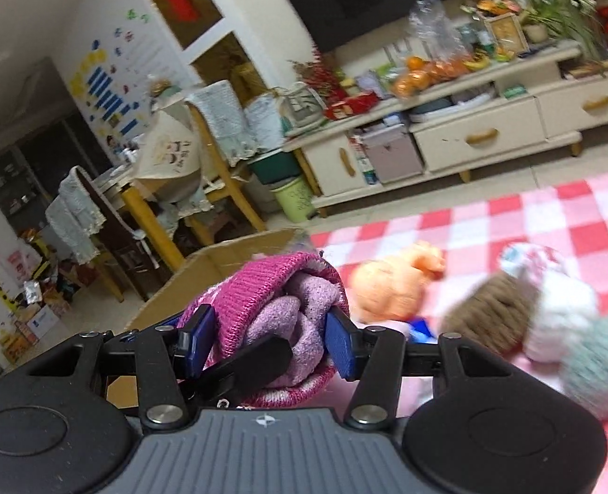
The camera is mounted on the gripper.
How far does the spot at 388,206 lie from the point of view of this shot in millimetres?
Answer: approx. 1432 mm
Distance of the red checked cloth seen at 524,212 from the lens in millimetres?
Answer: approx. 352 mm
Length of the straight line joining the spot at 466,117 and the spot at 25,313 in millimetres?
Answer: approx. 3441 mm
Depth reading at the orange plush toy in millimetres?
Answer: approx. 322 mm
